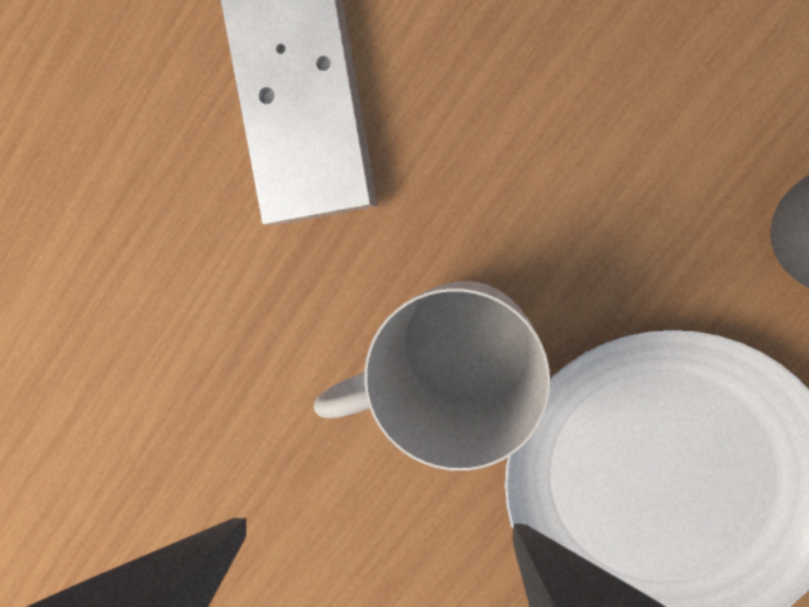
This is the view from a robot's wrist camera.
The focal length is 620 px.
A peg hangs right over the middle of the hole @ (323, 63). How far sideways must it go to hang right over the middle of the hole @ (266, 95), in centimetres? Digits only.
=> 3.8
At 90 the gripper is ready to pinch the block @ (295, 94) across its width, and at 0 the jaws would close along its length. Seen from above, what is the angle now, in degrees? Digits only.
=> 80
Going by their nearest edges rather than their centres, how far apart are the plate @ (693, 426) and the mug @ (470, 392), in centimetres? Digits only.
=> 0.8
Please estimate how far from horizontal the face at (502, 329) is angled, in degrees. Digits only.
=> 0
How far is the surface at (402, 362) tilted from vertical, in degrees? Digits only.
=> 5
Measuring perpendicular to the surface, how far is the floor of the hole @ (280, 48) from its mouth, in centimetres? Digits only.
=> 0.7
